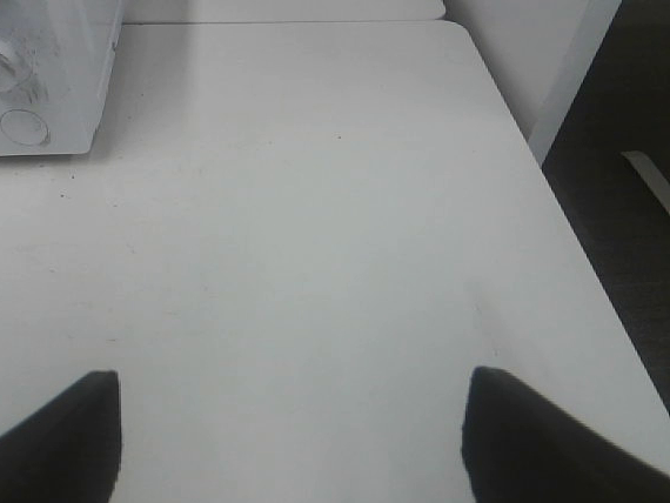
The distance from the camera to the round button at (x=24, y=126) is 48.0 cm.
A gripper closing on the round button at (x=24, y=126) needs an opening of about 3.6 cm.
